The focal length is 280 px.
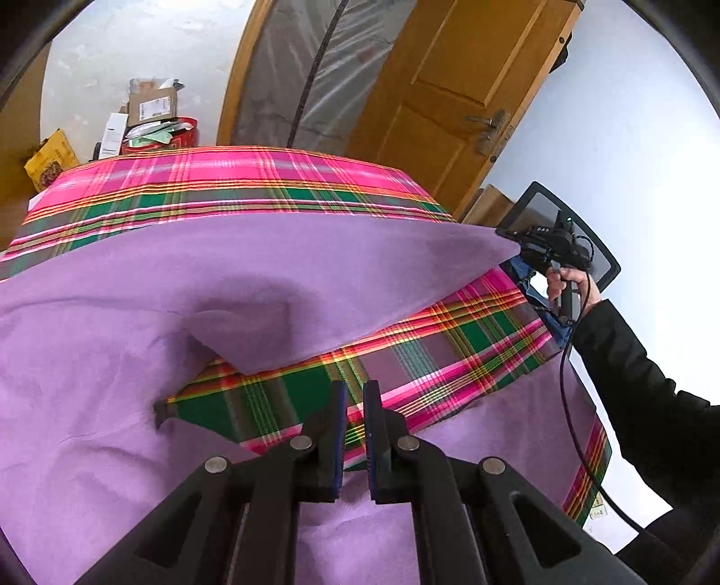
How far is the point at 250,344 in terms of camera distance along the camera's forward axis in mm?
163

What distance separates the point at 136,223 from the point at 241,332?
21.1 cm

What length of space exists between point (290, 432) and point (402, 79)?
1.57 m

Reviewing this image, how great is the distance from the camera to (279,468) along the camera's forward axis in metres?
0.06

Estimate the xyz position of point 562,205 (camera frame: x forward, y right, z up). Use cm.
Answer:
(67.9, 68.5, 36.5)

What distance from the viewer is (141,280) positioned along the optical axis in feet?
0.49

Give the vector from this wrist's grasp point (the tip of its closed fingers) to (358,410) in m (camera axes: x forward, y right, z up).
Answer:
(0.061, 0.001, -0.034)

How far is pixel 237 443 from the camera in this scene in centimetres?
14.6

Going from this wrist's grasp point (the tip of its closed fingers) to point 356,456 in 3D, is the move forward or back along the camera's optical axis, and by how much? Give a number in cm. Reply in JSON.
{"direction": "forward", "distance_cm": 3.8}

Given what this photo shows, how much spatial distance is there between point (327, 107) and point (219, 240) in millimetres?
1587

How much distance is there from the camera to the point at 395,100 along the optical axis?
109.5 centimetres

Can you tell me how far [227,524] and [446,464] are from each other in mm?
59

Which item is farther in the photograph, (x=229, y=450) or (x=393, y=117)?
(x=393, y=117)

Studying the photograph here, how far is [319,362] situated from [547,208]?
934 mm

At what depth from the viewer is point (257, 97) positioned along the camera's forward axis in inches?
41.33

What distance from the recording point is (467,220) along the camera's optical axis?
1.11 metres

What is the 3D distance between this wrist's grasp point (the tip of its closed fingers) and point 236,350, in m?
0.08

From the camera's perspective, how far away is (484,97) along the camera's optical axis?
659 millimetres

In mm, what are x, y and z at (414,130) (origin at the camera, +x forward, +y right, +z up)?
(1014, 255, 827)

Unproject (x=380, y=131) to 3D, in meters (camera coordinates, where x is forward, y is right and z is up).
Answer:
(1.236, 0.124, 0.984)

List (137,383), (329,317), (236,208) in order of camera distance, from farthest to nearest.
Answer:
(236,208) > (329,317) > (137,383)

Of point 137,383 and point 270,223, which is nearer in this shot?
point 137,383

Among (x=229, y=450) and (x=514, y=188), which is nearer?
(x=229, y=450)

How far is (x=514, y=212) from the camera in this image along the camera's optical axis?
0.80 metres

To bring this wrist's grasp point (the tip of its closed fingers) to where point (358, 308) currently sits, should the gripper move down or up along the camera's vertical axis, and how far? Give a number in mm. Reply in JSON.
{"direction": "up", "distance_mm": 40}

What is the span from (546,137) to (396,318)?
112.3 cm

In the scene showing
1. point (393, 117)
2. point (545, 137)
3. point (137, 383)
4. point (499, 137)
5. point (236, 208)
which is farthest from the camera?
point (393, 117)
